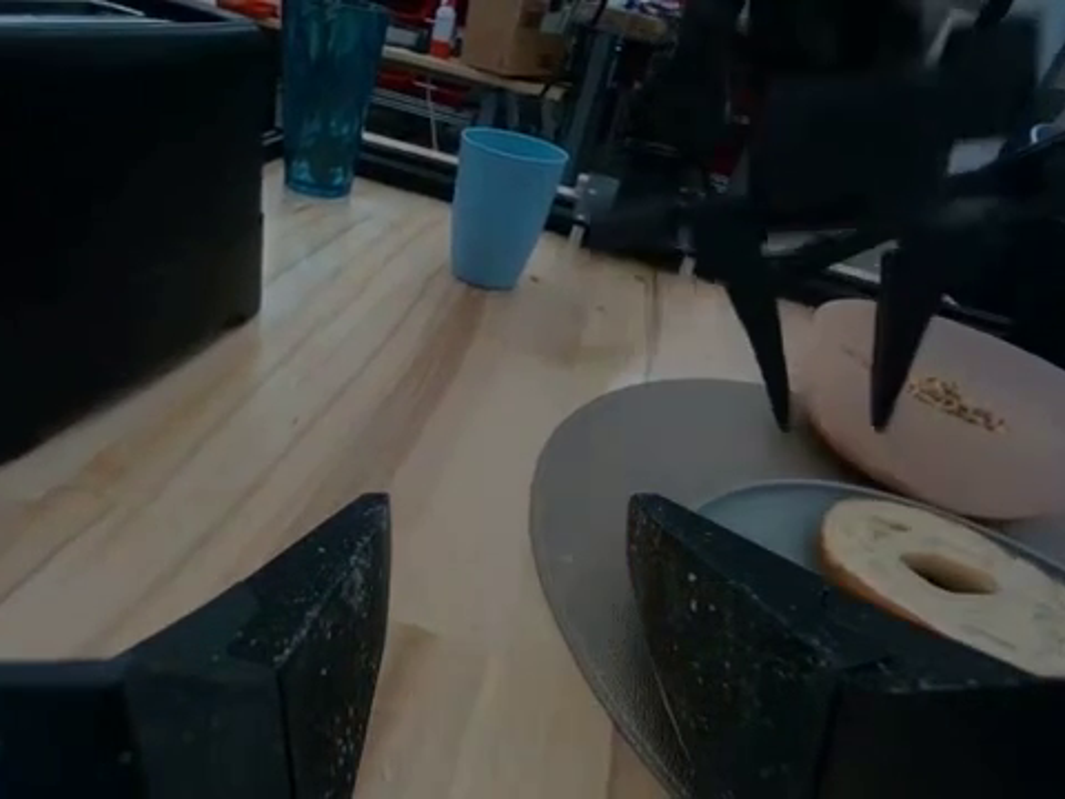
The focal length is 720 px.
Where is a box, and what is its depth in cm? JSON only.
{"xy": [509, 47], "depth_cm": 225.4}
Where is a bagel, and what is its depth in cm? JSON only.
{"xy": [908, 558], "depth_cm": 32.7}
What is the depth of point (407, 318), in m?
0.48
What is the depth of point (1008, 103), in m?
0.20
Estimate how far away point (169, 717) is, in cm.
4.1
